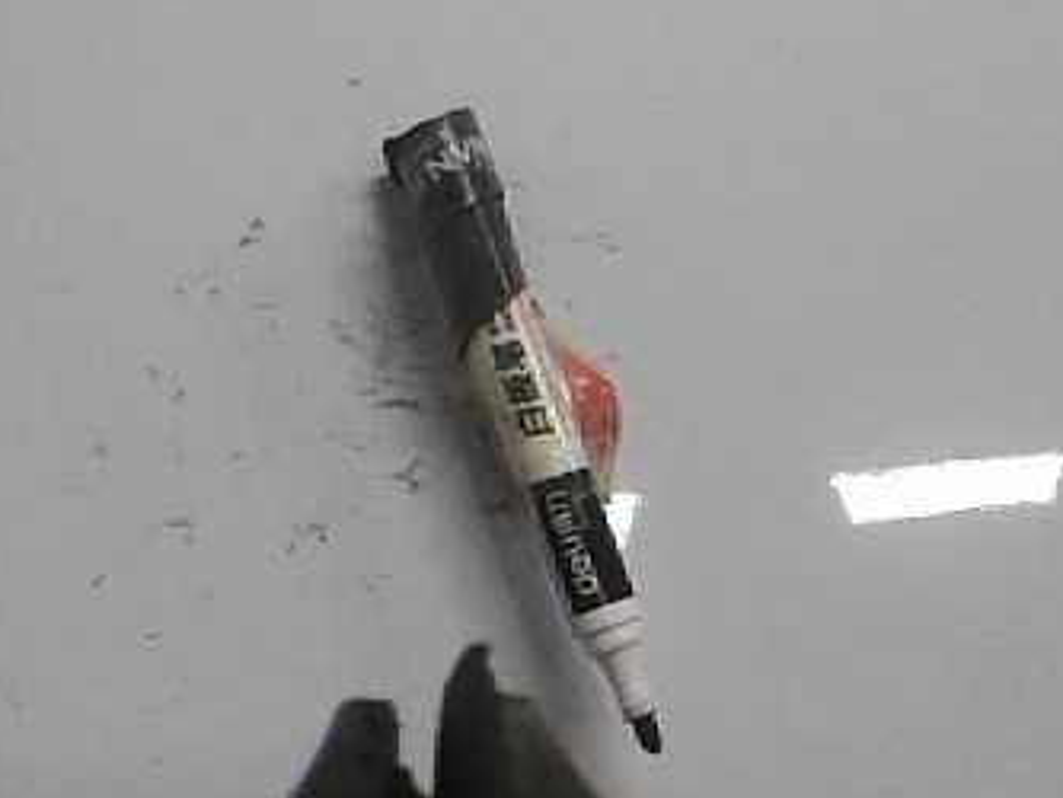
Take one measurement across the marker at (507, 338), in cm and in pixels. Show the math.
Real size ≈ 13.8 cm
Edges: (425, 121), (660, 742)
Size in pixels = √((660 − 425)² + (742 − 121)²) = 664 px
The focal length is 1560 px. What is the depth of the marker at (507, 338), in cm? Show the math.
Distance = focal length × real size ÷ size in pixels = 1560 × 13.8 ÷ 664 = 32.4 cm
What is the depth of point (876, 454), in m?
0.345
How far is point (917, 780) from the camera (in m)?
0.337
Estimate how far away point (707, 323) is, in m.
0.348
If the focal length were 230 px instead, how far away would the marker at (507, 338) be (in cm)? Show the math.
Distance = focal length × real size ÷ size in pixels = 230 × 13.8 ÷ 664 = 4.8 cm
